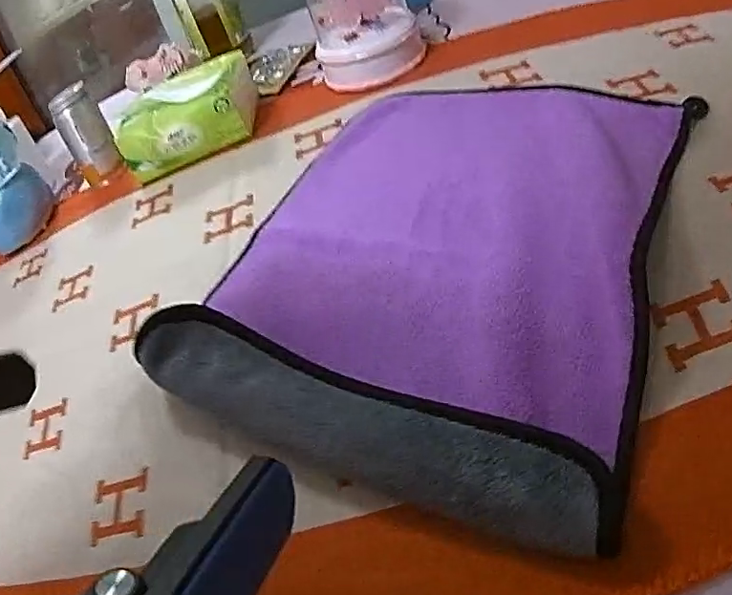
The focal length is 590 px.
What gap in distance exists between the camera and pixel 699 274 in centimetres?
28.6

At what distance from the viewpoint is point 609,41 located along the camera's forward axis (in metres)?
0.48

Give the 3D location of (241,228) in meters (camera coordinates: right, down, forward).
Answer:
(-0.101, -0.053, 0.459)

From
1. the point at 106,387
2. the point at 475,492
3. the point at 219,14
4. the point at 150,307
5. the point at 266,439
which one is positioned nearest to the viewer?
the point at 475,492

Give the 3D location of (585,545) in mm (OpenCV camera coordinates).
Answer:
(83, 102, 209)

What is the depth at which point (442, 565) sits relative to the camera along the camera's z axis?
240 mm

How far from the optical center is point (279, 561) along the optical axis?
0.885ft

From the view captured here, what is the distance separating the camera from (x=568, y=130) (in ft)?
1.28

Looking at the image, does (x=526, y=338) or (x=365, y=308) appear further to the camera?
(x=365, y=308)

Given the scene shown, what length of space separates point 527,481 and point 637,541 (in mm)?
56

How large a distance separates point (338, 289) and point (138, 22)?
75.9 cm

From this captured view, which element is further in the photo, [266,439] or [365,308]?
[365,308]

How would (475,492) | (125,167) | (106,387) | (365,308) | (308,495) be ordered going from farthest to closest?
(125,167) → (106,387) → (365,308) → (308,495) → (475,492)

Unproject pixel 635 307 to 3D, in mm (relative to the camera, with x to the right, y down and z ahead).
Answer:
(135, 5, 272)

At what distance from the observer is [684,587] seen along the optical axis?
192 mm

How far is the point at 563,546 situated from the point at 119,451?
28.1 cm

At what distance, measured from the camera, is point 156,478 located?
330 millimetres

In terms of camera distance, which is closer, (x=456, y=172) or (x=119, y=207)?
(x=456, y=172)

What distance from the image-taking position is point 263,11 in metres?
0.87

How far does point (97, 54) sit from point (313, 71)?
50.7 centimetres

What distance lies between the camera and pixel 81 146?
0.59 metres

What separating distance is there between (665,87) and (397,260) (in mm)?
268
